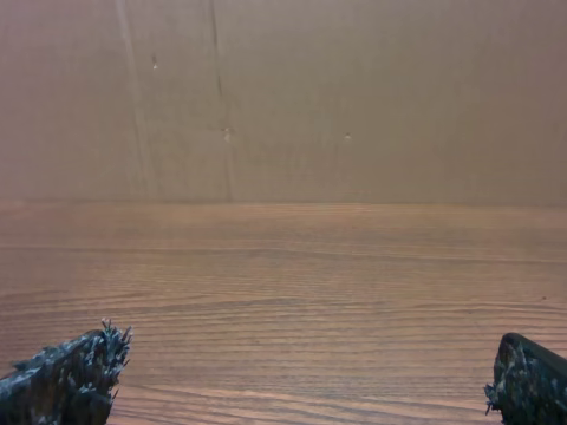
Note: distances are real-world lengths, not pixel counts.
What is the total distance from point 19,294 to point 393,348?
1.358ft

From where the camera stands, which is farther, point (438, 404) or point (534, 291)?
point (534, 291)

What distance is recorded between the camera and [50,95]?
2.078ft

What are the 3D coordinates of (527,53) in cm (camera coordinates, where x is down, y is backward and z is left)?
(-21.9, -49.9, -33.5)

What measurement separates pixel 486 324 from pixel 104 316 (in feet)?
1.242

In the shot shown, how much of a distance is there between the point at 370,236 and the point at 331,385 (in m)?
0.252

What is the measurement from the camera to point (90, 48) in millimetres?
594

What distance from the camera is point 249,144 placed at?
616 mm

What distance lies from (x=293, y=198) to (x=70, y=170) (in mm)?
389

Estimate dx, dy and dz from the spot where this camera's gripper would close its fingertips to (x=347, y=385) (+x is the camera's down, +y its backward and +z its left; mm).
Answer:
(104, -208, -45)

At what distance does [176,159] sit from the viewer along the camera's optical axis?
25.46 inches

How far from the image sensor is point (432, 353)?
32.6 centimetres

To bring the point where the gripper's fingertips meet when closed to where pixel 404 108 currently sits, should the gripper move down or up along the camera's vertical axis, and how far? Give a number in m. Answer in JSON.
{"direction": "up", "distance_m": 0.189}

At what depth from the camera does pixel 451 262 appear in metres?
0.449

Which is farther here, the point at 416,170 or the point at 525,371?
the point at 416,170

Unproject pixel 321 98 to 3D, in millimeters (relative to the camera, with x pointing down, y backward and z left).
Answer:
(-170, -569, -58)

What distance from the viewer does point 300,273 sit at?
1.484 ft

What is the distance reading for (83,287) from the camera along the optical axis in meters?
0.456

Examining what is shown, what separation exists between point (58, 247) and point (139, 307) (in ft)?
0.701

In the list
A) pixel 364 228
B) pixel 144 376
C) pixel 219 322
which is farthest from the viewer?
pixel 364 228

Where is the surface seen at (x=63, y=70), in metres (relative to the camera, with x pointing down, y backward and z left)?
(-0.220, -0.613, 0.339)

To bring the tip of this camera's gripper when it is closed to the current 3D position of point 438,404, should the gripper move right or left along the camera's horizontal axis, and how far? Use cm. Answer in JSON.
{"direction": "right", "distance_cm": 11.0}

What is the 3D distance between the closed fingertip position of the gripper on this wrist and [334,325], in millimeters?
287

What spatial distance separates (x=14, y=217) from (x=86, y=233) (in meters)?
0.164

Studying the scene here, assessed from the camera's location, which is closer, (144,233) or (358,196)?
(144,233)

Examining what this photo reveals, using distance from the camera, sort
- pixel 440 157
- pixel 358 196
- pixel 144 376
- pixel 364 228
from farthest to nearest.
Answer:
pixel 358 196
pixel 440 157
pixel 364 228
pixel 144 376

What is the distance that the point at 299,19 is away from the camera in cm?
53.1
